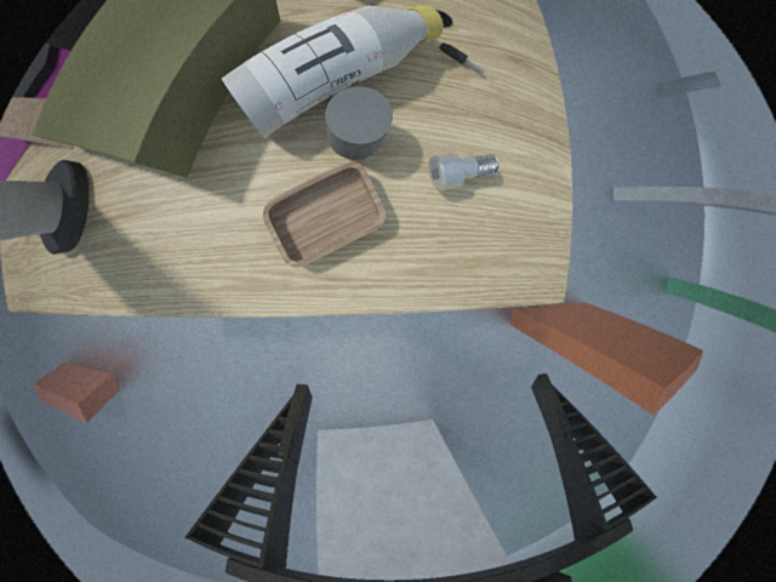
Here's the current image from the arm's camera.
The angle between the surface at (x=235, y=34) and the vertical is 0 deg.
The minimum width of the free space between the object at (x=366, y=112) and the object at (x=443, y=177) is 3 centimeters.
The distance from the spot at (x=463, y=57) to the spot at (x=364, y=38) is 9 centimeters.
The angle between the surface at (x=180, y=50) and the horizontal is 0 deg.
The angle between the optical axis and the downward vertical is 17 deg.
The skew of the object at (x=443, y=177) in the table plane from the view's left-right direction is 16 deg.
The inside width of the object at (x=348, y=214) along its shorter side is 4 centimeters.
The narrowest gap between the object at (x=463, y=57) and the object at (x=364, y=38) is 1 centimeter.
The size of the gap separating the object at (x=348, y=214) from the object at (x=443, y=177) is 4 centimeters.
